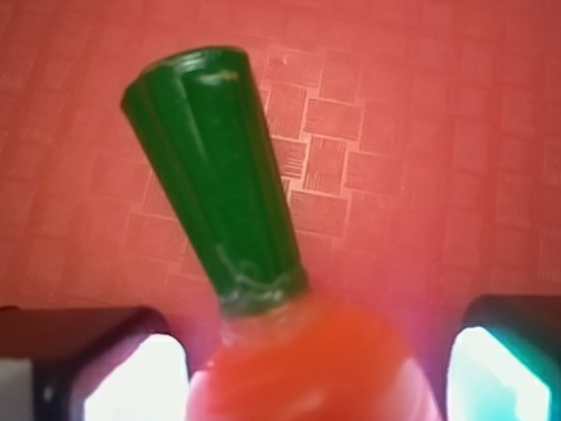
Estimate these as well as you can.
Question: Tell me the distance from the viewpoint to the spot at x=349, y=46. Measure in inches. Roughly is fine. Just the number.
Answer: 3

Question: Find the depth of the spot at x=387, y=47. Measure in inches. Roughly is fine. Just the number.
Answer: 3

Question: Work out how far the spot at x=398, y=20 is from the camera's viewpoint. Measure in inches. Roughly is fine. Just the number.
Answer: 3

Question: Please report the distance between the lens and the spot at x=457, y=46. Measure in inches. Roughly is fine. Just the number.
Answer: 3

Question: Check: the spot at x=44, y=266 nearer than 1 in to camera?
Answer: No.

